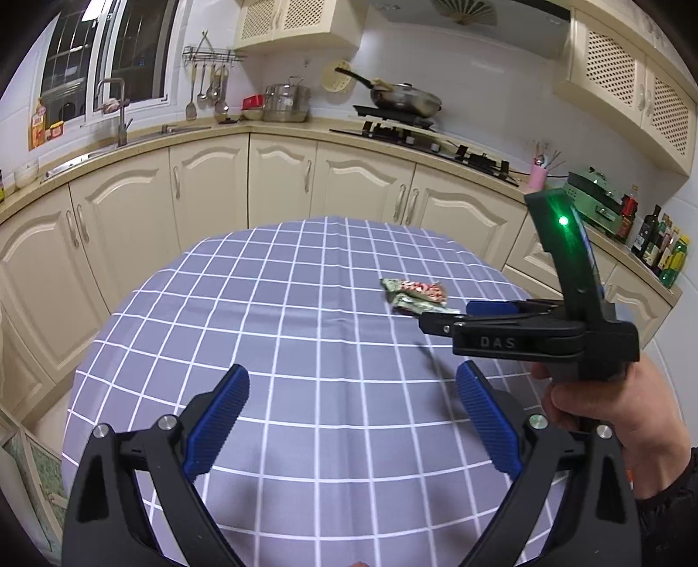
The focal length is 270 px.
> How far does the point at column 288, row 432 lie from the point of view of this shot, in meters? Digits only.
0.154
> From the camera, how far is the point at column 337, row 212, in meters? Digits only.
1.050
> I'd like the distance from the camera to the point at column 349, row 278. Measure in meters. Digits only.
0.297
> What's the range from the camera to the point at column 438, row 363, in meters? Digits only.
0.218
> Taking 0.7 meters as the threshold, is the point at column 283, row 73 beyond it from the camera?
Yep
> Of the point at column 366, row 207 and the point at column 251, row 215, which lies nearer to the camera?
point at column 366, row 207
